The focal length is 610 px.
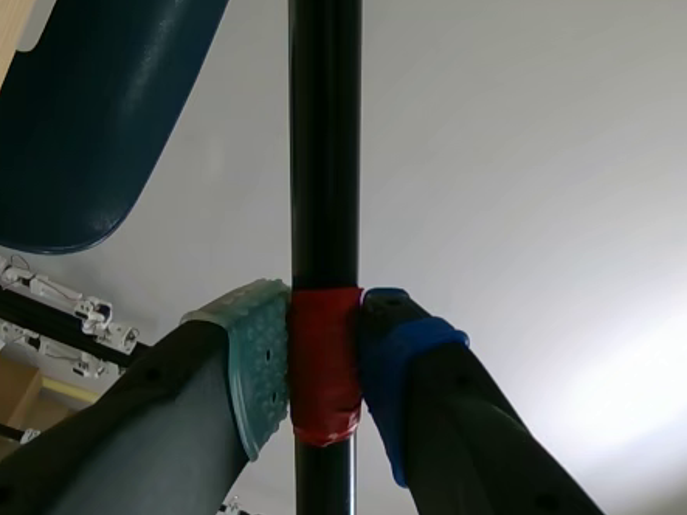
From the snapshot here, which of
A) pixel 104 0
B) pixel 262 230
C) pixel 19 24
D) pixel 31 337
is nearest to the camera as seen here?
pixel 19 24

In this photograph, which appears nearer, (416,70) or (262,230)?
(416,70)

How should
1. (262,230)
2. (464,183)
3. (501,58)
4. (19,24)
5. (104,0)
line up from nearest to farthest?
(19,24), (104,0), (501,58), (464,183), (262,230)

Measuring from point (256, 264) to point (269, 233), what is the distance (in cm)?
10.7

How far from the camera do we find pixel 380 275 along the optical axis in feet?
4.611

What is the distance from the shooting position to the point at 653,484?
1.639 m

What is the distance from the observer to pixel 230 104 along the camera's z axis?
126.0 cm

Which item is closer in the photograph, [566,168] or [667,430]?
[566,168]

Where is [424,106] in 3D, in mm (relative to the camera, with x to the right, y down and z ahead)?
(147, -273, 1107)

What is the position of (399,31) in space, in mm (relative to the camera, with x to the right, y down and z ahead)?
(94, -376, 1029)

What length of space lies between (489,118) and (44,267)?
1.274 m

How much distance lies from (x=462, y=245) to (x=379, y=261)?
0.644 ft

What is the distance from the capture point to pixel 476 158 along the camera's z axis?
1153 mm

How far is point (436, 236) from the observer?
1290 mm

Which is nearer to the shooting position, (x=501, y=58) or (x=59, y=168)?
(x=59, y=168)

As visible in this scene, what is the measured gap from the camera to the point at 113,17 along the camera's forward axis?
21.46 inches

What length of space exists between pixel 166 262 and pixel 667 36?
121.6cm

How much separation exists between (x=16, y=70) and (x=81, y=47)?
5.6cm

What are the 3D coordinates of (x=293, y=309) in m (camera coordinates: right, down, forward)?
(-0.009, 0.010, 0.119)

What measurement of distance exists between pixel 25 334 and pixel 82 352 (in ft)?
0.655

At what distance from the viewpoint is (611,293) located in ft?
4.195

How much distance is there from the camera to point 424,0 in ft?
3.241

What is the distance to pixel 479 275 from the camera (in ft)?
4.373
